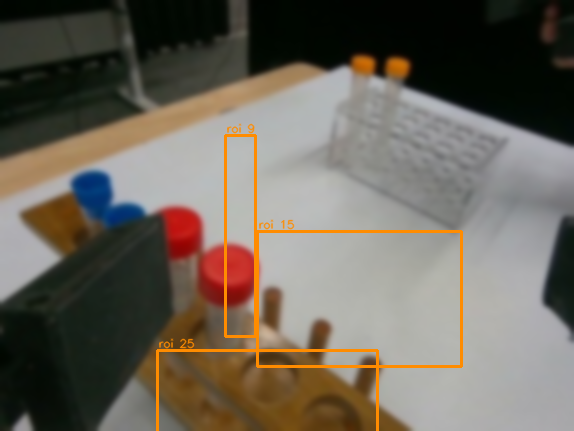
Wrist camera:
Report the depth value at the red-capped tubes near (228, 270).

13.7 cm

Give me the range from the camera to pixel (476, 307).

29.1 cm

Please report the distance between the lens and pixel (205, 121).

49.4 cm

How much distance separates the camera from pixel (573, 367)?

25.5 cm

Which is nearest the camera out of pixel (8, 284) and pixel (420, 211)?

Pixel (8, 284)

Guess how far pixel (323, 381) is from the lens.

15.5 cm

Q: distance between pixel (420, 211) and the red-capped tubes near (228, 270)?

28.8 cm

